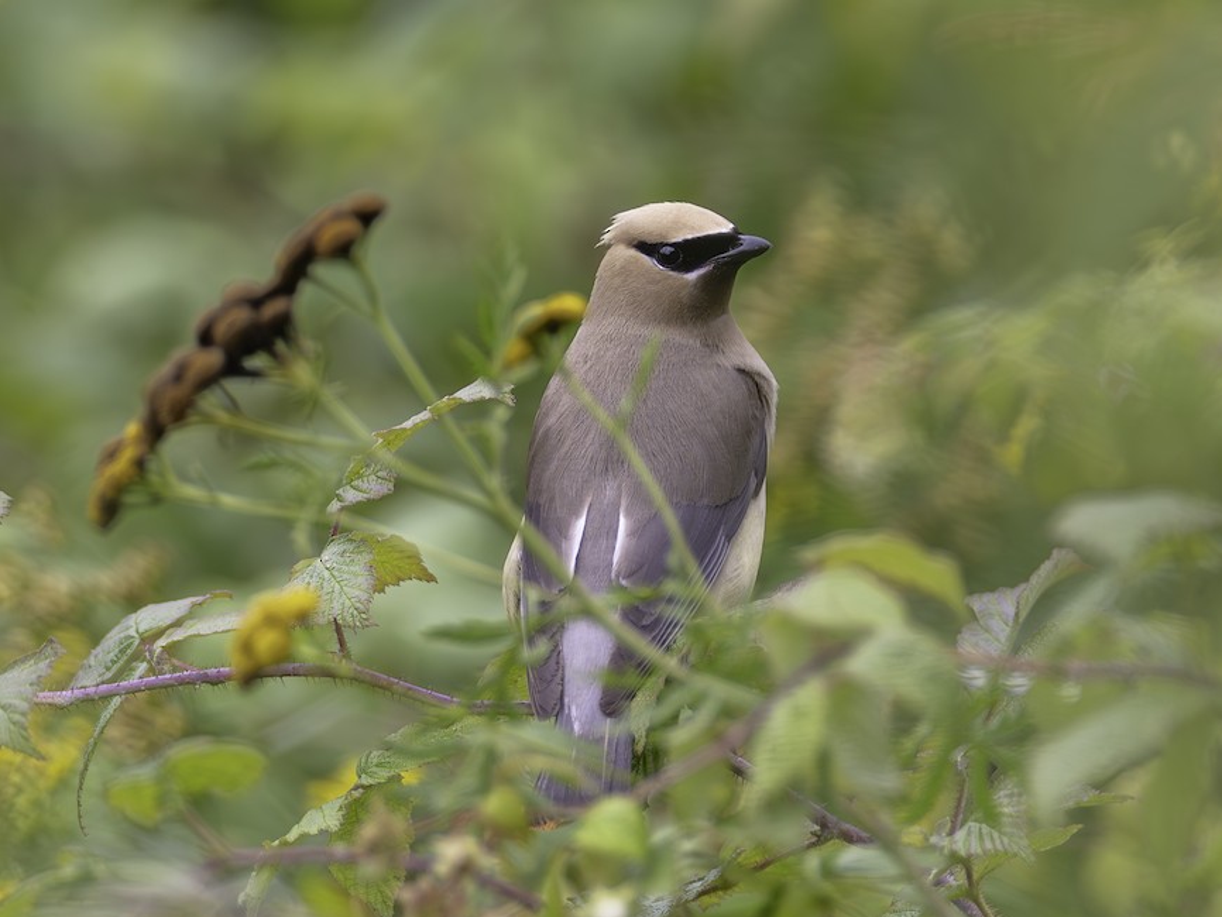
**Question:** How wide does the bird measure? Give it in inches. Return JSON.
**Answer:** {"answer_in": 2.2}

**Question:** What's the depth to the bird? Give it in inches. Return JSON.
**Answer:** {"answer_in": 26.4}

